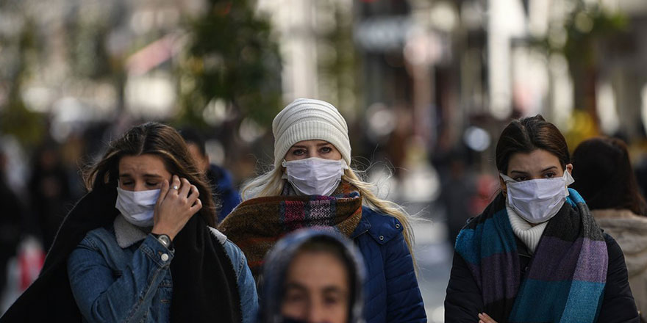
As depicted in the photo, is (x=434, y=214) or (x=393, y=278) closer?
(x=393, y=278)

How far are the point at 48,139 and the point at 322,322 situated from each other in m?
38.0

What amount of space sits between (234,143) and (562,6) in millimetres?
8929

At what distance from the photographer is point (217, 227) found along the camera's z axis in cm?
854

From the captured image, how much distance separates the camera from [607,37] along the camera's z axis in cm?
3428

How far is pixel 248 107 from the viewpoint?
84.9ft

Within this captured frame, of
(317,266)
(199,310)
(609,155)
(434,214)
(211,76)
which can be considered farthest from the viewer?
(434,214)

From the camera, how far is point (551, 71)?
116 feet

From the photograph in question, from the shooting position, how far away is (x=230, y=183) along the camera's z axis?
13.6 m

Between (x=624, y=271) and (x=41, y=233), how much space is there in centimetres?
1883

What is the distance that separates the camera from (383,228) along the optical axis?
336 inches

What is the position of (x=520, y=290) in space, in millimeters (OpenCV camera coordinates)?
(716, 470, 7934)

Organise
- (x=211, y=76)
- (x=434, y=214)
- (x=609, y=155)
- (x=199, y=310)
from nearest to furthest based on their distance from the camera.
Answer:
(x=199, y=310)
(x=609, y=155)
(x=211, y=76)
(x=434, y=214)

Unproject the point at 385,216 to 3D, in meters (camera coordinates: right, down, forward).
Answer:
(0.25, 0.22, 8.72)

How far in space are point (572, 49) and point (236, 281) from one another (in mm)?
24865

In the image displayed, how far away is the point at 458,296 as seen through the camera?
7969mm

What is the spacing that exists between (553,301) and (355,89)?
60.5m

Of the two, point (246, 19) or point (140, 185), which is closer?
point (140, 185)

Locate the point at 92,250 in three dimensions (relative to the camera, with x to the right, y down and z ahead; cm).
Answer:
(-82, 32, 772)

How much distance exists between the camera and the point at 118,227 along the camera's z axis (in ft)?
25.9

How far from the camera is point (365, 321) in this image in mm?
8047

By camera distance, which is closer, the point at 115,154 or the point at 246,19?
the point at 115,154

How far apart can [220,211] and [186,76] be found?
1455 cm
